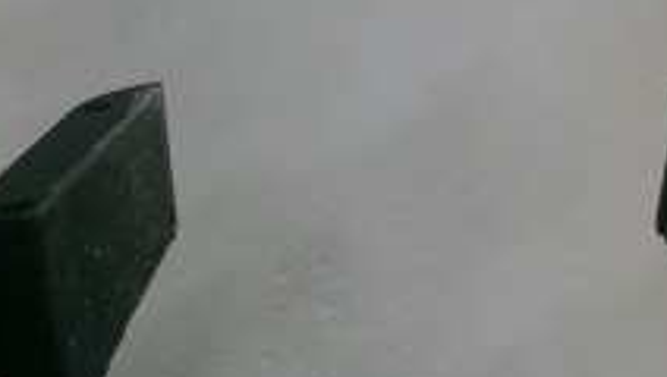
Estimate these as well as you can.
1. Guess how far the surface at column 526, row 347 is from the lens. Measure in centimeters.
about 14.8 centimeters
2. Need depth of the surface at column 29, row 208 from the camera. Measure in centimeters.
about 7.3 centimeters
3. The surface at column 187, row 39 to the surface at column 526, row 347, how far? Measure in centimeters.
about 10.7 centimeters
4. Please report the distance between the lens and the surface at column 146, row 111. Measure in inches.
about 3.9 inches
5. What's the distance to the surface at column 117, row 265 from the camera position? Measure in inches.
about 3.6 inches
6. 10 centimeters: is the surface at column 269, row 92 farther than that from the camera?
yes
